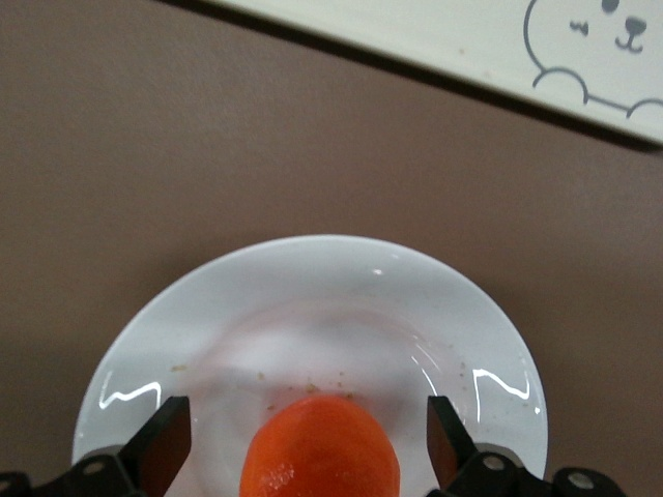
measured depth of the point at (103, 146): 0.188 m
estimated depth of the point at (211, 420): 0.210 m
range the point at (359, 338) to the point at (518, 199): 0.113 m
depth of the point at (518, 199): 0.215 m
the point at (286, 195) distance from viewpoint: 0.202 m
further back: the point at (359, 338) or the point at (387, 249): the point at (359, 338)
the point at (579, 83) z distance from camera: 0.206 m
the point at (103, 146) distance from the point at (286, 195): 0.089 m
